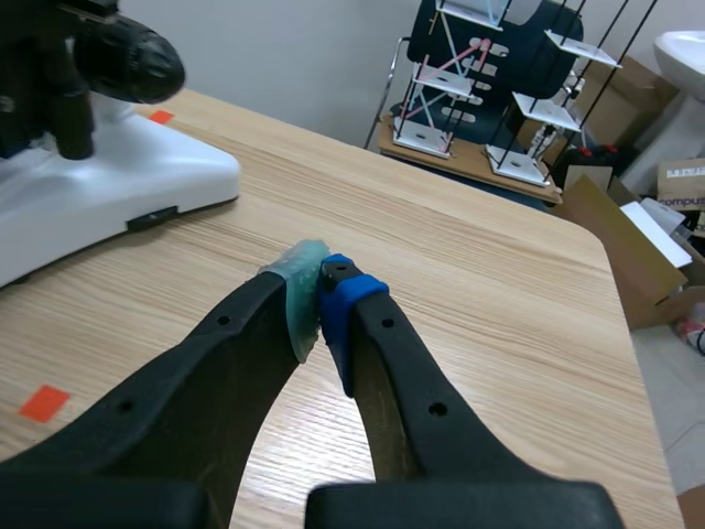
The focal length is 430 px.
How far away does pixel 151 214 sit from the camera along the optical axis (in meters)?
0.35

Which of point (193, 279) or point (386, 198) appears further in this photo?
point (386, 198)

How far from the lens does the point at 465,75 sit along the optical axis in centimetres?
113.9

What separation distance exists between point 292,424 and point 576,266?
36.5cm

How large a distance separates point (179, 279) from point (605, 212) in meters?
1.69

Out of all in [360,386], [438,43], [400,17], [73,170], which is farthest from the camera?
[400,17]

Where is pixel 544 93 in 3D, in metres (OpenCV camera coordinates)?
(0.507, -0.464, 1.171)

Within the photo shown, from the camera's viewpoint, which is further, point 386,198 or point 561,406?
point 386,198

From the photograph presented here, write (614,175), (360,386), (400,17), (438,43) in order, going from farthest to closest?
(614,175)
(400,17)
(438,43)
(360,386)

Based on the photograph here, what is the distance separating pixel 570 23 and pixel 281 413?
3.974 ft

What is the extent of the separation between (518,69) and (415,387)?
1329mm

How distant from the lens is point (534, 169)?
1217 millimetres

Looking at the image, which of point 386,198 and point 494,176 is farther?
point 494,176

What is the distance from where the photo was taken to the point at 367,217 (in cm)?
44.9

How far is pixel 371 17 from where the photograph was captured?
1.24 m

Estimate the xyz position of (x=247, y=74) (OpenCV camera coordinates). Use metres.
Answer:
(-0.338, -0.565, 1.288)

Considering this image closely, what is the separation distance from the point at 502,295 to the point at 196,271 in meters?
0.28

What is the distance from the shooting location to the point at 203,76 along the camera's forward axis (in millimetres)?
1280

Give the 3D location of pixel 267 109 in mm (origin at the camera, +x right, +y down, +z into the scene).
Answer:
(-296, -488, 1373)

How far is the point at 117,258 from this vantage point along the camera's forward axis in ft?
1.10

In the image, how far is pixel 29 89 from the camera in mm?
258

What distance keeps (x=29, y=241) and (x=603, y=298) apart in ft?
1.68

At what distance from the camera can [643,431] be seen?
0.35 meters
